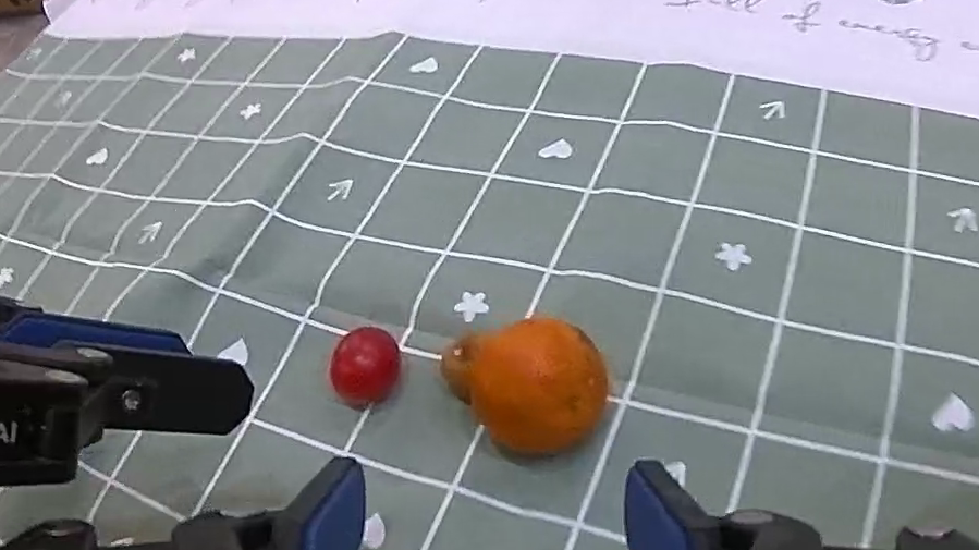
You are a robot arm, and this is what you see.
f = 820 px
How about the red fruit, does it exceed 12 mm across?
Yes.
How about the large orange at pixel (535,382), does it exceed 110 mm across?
No.
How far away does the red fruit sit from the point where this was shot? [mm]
299 mm.
